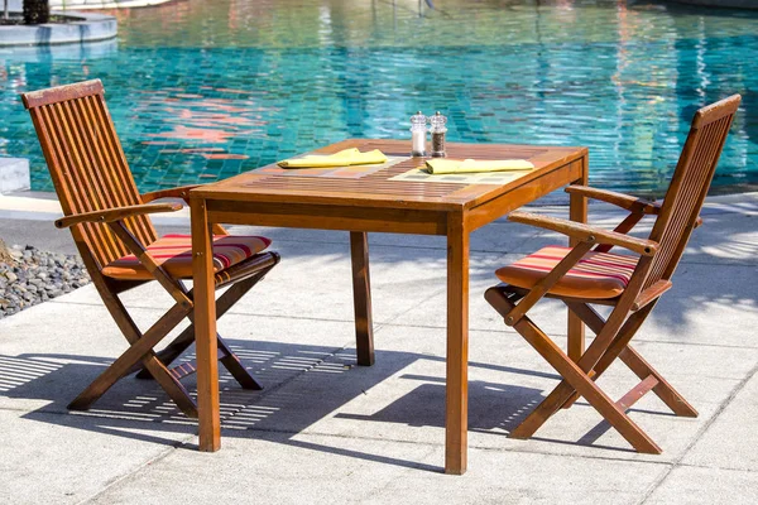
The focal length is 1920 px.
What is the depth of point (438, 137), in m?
8.031
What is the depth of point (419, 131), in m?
8.100
